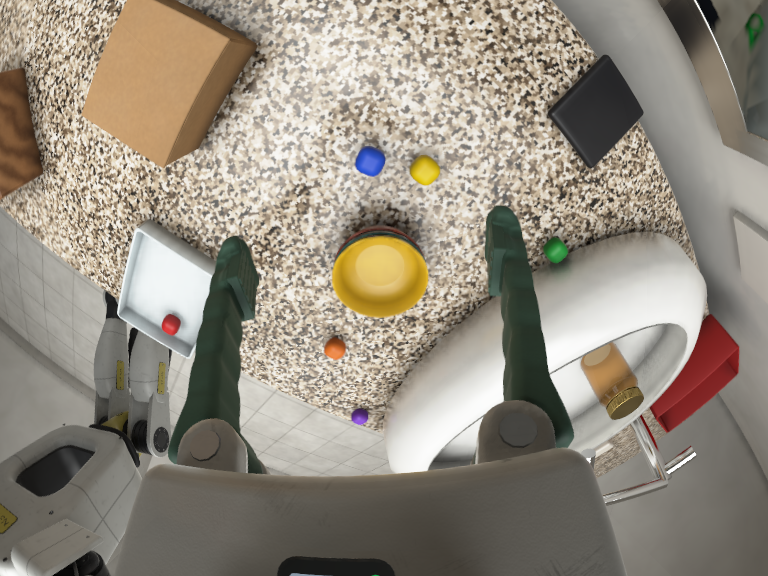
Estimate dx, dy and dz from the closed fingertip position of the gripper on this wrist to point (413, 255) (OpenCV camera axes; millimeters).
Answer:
(40, -11, 177)

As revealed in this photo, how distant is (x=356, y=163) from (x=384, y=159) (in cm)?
2.7

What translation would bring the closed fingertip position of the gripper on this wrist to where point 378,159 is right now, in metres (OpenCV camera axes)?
(0.004, -0.098, 0.126)

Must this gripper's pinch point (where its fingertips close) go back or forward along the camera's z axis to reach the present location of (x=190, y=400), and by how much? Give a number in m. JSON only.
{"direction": "back", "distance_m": 0.090}

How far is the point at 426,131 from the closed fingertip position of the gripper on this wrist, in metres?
0.196

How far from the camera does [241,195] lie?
34.0cm

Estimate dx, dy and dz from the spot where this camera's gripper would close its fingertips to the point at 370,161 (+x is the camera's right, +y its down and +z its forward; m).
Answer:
(-0.003, -0.096, 0.126)

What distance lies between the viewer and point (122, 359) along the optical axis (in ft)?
2.672

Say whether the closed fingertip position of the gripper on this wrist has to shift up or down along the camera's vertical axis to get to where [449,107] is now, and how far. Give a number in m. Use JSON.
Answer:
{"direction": "up", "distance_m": 0.155}

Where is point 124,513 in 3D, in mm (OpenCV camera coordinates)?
(-580, 504, 467)

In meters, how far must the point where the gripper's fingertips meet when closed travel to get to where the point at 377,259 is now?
0.188

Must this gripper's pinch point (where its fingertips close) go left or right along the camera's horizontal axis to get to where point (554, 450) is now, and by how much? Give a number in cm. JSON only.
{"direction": "right", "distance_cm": 4.3}

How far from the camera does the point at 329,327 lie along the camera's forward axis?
0.454 meters

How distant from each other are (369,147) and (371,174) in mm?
27

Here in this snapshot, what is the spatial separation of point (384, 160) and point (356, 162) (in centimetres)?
2.7

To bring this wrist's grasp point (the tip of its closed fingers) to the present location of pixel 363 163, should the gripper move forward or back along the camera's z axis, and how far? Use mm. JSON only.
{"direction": "forward", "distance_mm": 127}

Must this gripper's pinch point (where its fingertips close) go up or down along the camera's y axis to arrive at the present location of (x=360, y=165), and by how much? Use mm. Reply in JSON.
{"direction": "up", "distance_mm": 93}

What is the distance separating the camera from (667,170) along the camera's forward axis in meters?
0.442

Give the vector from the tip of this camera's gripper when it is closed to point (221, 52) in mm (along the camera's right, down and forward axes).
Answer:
(-117, -160, 19)

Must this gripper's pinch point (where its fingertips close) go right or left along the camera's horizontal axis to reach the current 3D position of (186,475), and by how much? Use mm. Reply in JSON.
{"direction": "left", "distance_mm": 32}
